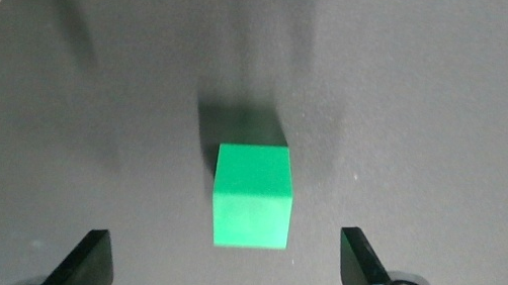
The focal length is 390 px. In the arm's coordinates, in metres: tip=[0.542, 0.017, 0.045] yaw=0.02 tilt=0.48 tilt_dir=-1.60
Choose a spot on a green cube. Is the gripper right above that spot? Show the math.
Green cube: at (252, 187)
Spot straight below the gripper: (230, 221)
Gap right in the picture ≈ 0.010 m
Gap up in the picture ≈ 0.016 m
Picture right, in the arm's axes = (cos(yaw), sin(yaw)) = (cos(0.02), sin(0.02)) = (1.000, 0.020)
Picture up, in the arm's axes = (-sin(yaw), cos(yaw)) = (-0.020, 1.000)
Move = gap right × picture right + gap up × picture up = 0.010 × (1.000, 0.020) + 0.016 × (-0.020, 1.000) = (0.010, 0.016) m
Goal = tip + move = (0.542, 0.017) + (0.010, 0.016) = (0.552, 0.033) m
Distance to move = √(0.010² + 0.016²) = 0.019 m
Lined up (within 0.02 m)? 0.019 < 0.02, so yes
